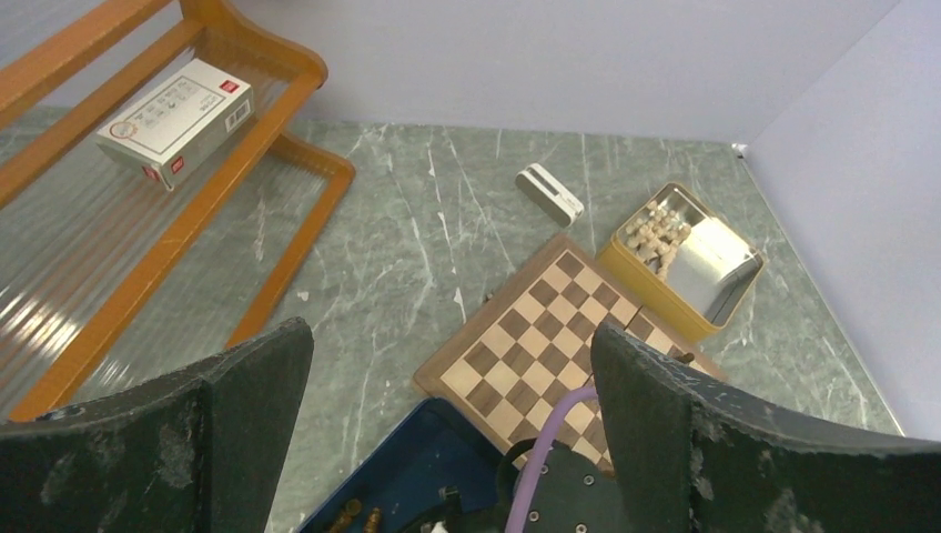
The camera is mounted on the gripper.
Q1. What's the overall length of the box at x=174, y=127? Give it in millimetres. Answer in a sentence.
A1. The estimated length of the box at x=174, y=127 is 114 mm.

